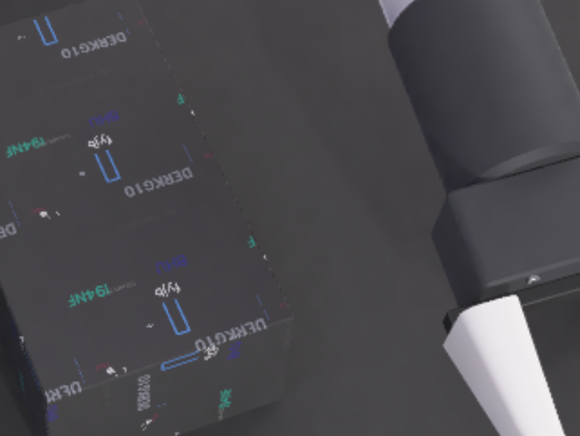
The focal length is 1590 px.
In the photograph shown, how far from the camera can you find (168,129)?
25.79 inches

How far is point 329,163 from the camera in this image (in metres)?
0.740

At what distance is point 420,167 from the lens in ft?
2.436

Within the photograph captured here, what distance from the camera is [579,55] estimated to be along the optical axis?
0.786 metres

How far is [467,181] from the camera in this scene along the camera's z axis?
57.6 cm
